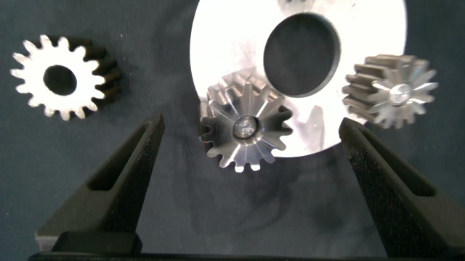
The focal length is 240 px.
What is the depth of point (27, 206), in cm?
16.3
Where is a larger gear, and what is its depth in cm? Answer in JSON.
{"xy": [245, 127], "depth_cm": 12.6}
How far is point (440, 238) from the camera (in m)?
0.063
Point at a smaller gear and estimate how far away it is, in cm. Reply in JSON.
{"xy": [62, 77], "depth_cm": 12.2}
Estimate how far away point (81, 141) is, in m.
0.152
